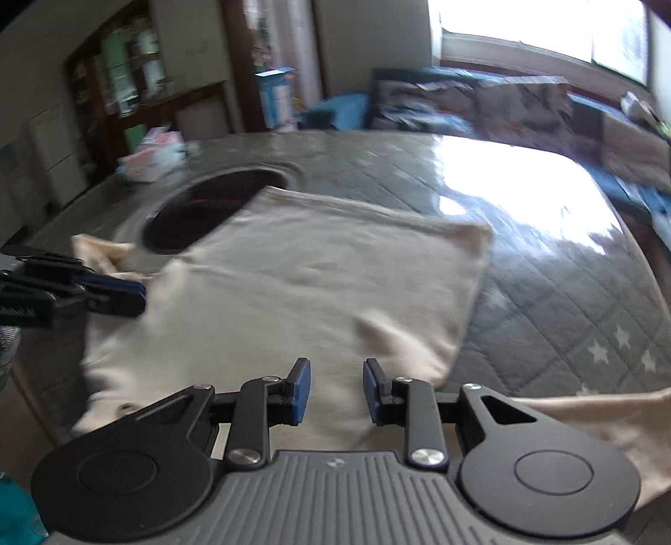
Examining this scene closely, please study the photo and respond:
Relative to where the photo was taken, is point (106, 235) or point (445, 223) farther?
point (106, 235)

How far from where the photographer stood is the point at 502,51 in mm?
1667

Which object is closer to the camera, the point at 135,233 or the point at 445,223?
the point at 445,223

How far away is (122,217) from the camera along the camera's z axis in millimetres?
447

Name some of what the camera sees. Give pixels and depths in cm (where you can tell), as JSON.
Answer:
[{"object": "counter", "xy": [545, 268], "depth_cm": 24.7}, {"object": "sleeve", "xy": [596, 424]}, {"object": "cream garment", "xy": [294, 285], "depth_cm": 26.0}]

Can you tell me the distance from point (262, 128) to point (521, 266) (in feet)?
9.069

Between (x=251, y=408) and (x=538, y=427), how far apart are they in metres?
0.074

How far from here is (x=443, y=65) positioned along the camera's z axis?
176.2cm

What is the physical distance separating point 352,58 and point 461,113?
34.04 inches

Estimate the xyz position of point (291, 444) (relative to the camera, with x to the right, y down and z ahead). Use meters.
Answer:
(-0.026, 0.088, 0.162)

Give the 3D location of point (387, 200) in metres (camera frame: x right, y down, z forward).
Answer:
(0.061, -0.108, 0.357)

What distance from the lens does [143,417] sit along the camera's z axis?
6.6cm

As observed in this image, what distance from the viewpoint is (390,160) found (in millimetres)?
453

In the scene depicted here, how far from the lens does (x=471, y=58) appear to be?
1821 mm

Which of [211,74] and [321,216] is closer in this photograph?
[321,216]

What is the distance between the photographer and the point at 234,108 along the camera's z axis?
2.274m

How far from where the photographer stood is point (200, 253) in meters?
0.311

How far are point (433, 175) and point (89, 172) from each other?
4782 millimetres
